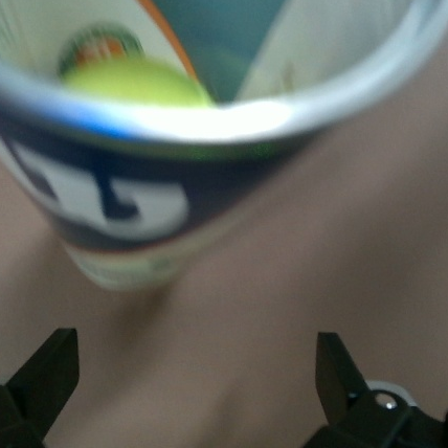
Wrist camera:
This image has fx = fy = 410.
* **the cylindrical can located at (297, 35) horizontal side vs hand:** right
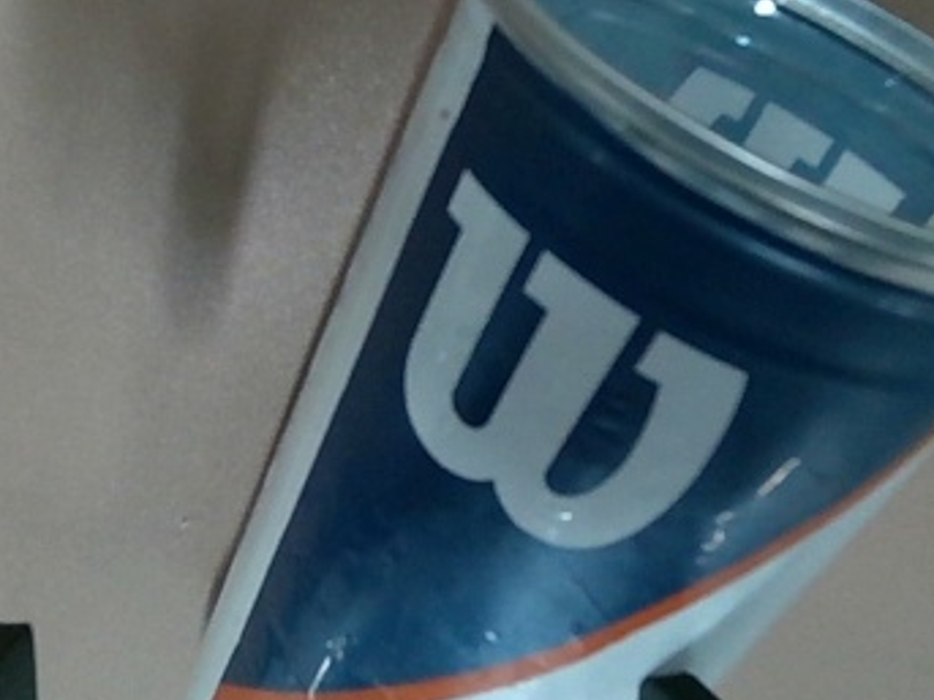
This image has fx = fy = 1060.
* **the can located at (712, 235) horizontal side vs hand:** right
